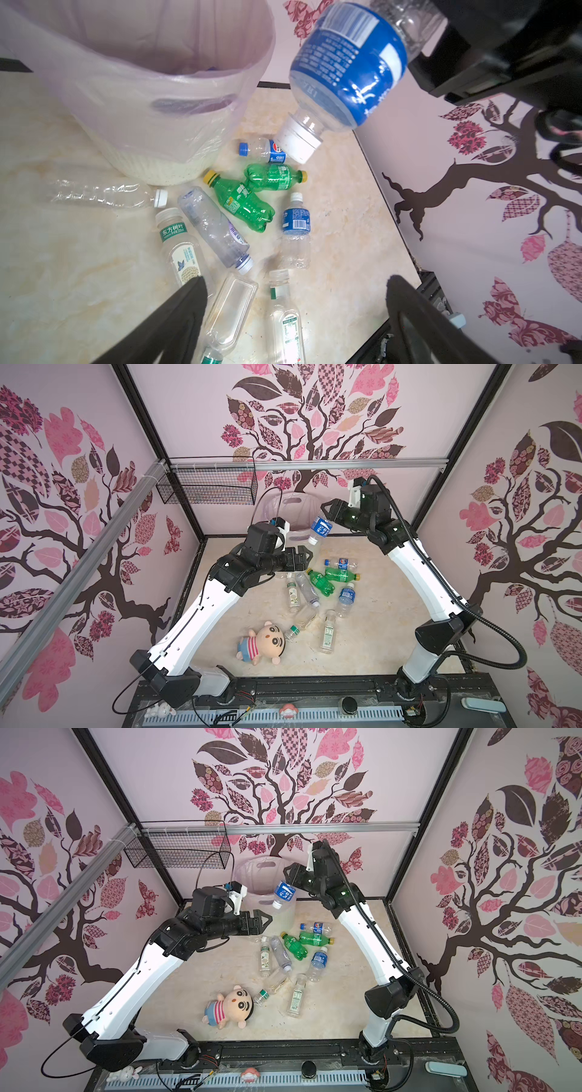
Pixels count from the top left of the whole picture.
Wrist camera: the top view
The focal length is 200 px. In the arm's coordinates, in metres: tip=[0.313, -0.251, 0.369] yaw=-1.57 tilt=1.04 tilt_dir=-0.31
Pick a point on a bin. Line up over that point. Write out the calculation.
Bin: at (151, 126)
Spot straight below the gripper: (204, 292)
Error right in the picture ≈ -0.098 m
Error up in the picture ≈ 0.130 m
Picture right, in the arm's axes = (cos(yaw), sin(yaw)) = (cos(-1.57), sin(-1.57)) = (0.001, -1.000)
Picture up, in the arm's axes = (-sin(yaw), cos(yaw)) = (1.000, 0.001)
Move = error right × picture right + error up × picture up = -0.098 × (0.001, -1.000) + 0.130 × (1.000, 0.001) = (0.130, 0.098) m
Goal = tip + move = (0.313, -0.251) + (0.130, 0.098) = (0.443, -0.153) m
Length of the move = √(0.130² + 0.098²) = 0.163 m
Lined up before moving (within 0.02 m)? 0.163 ≥ 0.02, so no
